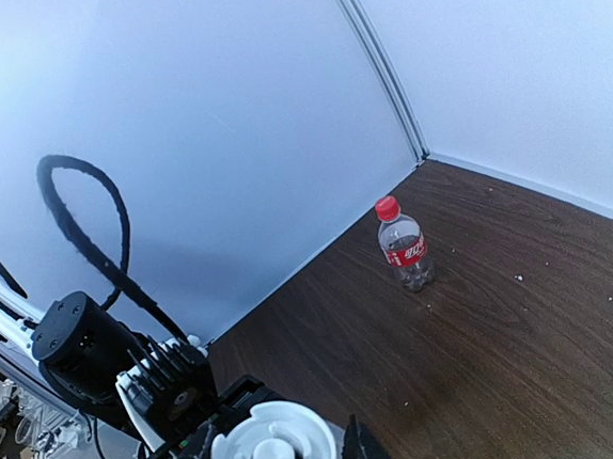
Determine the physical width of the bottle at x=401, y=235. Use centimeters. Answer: approximately 5.8 cm
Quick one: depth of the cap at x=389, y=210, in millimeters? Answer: approximately 450 mm
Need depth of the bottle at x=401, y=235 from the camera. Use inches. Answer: approximately 18.4 in
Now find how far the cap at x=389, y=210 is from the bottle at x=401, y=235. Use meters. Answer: approximately 0.041 m
